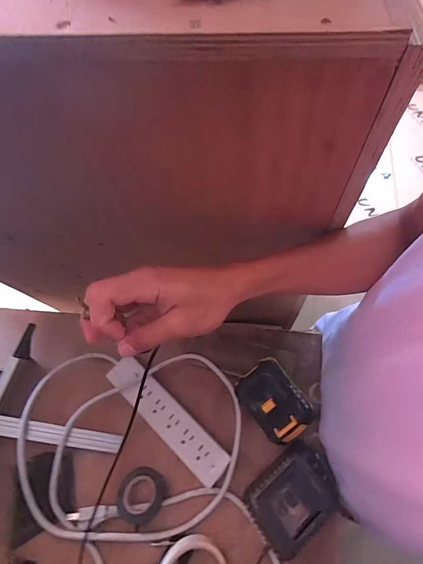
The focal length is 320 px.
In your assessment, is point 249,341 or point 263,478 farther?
point 249,341

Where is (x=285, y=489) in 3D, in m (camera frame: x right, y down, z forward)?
(0.106, 0.274, 0.473)

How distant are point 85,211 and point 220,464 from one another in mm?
407

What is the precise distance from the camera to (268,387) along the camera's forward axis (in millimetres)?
512

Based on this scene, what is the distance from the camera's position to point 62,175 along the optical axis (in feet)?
1.07

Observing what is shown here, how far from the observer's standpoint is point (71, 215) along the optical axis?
39.0 centimetres

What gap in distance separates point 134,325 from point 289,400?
28.2cm

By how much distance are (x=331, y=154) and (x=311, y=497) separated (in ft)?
1.48

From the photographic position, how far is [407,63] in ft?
0.57

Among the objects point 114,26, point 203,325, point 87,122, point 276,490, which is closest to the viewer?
point 114,26

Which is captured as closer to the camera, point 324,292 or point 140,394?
point 324,292

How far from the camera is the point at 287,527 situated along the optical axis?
459 millimetres

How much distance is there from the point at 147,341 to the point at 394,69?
28.9 cm

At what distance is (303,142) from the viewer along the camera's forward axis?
0.24 m

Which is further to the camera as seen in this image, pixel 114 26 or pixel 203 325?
pixel 203 325

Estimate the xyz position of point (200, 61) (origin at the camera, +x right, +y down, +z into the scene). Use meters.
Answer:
(-0.006, -0.140, 0.188)

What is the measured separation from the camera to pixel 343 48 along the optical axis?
16.9cm

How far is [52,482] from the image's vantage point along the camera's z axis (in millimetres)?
559

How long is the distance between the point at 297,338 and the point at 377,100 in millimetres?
461

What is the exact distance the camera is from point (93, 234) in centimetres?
42.9

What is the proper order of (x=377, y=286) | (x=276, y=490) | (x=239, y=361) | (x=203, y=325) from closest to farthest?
(x=203, y=325) → (x=377, y=286) → (x=276, y=490) → (x=239, y=361)

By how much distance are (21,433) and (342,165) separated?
57.8 cm

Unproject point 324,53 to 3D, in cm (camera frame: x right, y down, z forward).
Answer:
(7.0, -14.2, 17.3)
